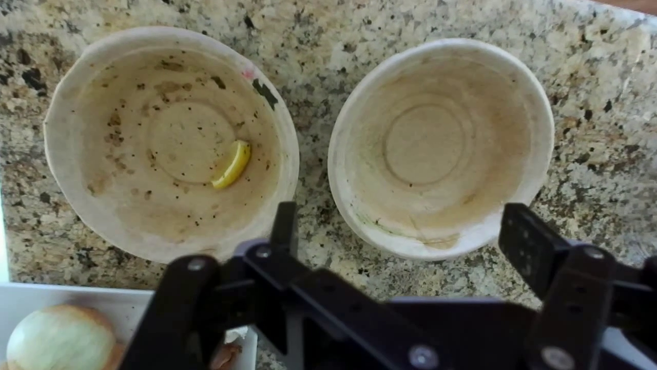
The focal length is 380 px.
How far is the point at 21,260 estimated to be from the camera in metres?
0.401

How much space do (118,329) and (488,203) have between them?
42.2cm

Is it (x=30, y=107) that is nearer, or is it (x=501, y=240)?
(x=501, y=240)

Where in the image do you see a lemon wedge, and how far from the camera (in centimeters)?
[234,164], 36.1 centimeters

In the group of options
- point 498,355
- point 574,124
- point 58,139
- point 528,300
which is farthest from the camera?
point 528,300

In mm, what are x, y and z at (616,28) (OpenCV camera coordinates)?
(283, -156, 374)

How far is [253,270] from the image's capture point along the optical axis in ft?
0.358

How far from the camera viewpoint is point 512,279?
1.530ft

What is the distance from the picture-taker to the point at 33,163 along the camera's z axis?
36.8cm

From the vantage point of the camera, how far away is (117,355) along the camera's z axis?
40.8 cm

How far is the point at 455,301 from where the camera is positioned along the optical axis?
97mm

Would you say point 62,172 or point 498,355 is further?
point 62,172

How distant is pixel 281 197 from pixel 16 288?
311mm

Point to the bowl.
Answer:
[129, 195]

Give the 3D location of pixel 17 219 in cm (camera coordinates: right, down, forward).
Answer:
(-32.0, 3.4, 38.6)

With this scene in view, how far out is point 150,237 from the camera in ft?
1.177

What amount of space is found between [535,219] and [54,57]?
1.314 feet

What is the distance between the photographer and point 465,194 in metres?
0.407

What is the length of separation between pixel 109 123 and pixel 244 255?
0.300 meters
